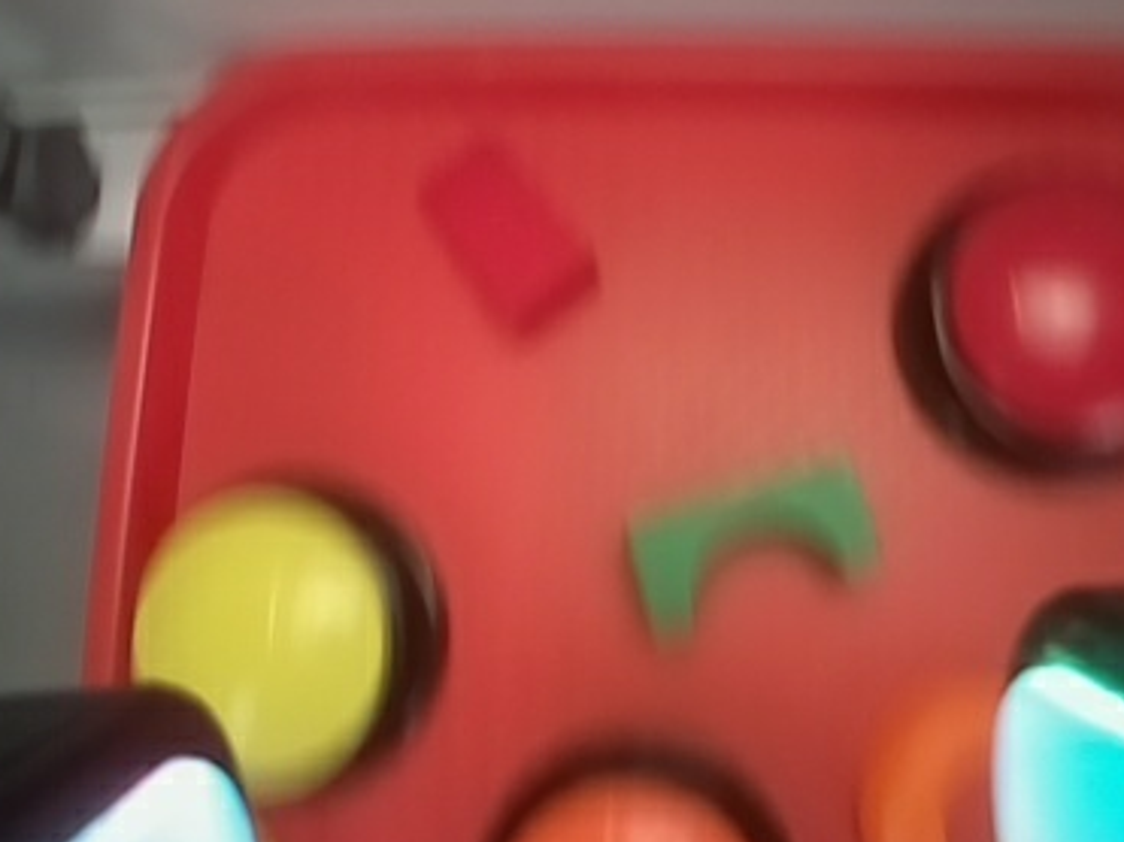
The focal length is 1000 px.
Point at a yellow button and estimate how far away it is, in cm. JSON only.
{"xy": [268, 598], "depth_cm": 27.1}
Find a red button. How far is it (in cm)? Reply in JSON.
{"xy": [1077, 298], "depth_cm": 26.2}
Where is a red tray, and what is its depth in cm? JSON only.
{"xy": [758, 192], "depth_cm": 31.7}
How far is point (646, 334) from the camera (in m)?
0.310
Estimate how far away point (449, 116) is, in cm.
33.3
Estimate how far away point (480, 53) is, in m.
0.322
